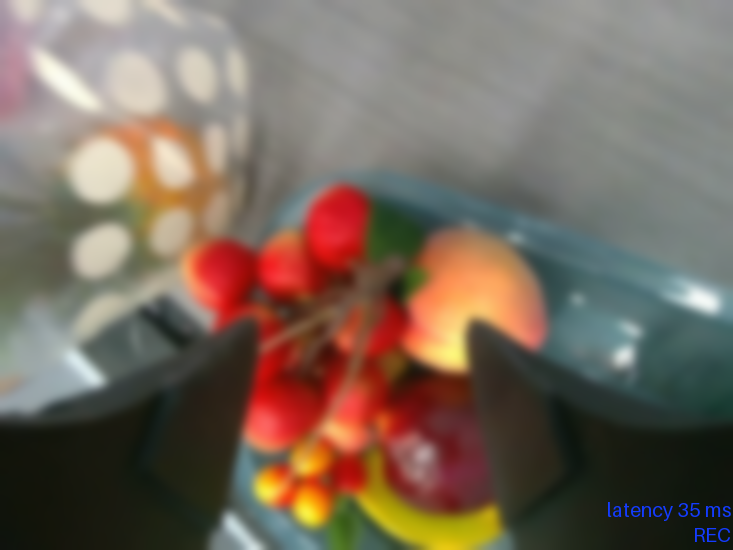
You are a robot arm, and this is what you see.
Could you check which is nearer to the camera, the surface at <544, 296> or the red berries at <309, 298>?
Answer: The red berries at <309, 298>
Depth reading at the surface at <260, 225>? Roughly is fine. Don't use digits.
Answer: Thirty-four centimetres
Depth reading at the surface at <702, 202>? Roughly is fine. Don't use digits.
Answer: Twenty-two centimetres
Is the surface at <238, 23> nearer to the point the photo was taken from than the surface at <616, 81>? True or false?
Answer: False
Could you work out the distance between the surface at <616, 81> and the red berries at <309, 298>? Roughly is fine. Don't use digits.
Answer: Nineteen centimetres
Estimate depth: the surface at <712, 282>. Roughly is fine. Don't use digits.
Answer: Twenty-two centimetres
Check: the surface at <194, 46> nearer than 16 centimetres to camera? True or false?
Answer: False
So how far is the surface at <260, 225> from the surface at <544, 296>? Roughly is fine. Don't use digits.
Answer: Twenty-one centimetres
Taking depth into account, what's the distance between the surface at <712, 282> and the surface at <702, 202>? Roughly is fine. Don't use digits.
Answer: Four centimetres
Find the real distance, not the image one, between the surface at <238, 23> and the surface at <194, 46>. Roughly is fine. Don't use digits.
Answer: Eight centimetres
